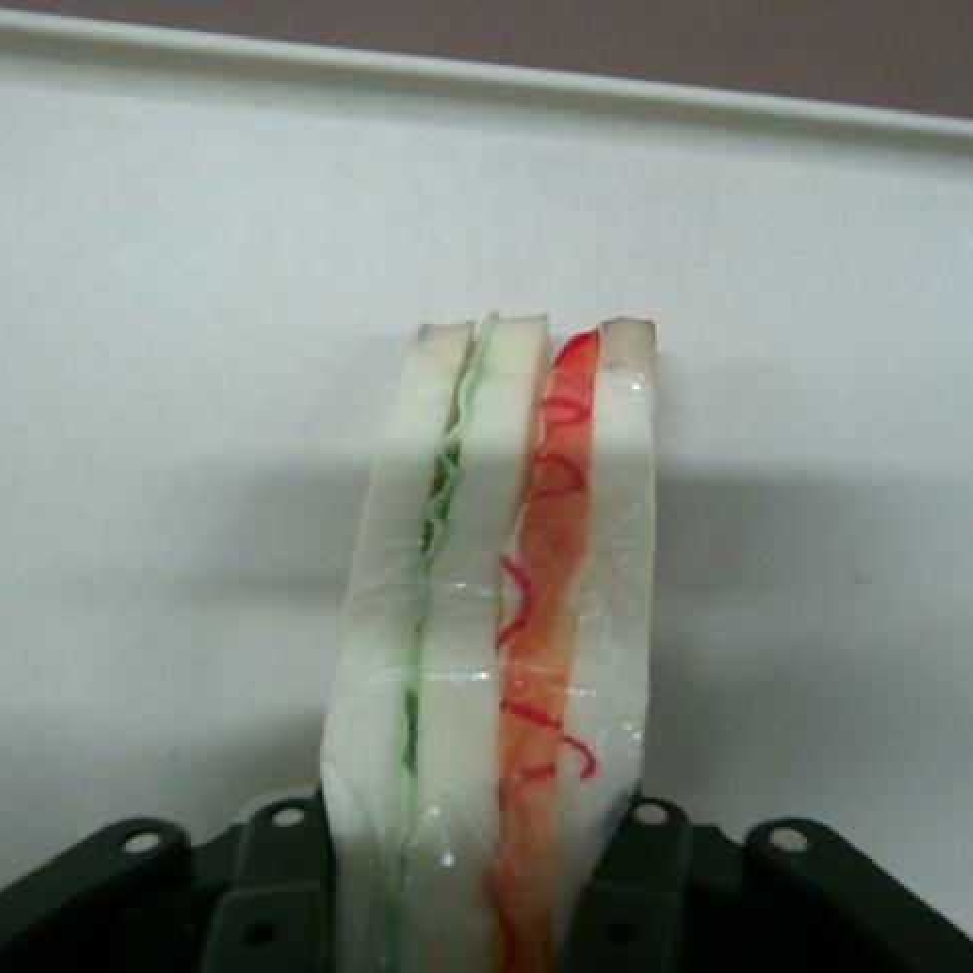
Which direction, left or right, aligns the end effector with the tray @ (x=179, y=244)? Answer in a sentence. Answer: The side of the gripper that the tray @ (x=179, y=244) is on is the left.
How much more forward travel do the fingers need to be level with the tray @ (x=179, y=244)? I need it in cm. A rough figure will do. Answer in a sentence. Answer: Measured along the approach axis, the fingertips are short of the tray @ (x=179, y=244) by 2 cm.
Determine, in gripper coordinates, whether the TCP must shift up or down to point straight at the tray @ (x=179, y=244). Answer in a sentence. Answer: In the gripper's frame, the vertical direction toward the tray @ (x=179, y=244) is up.
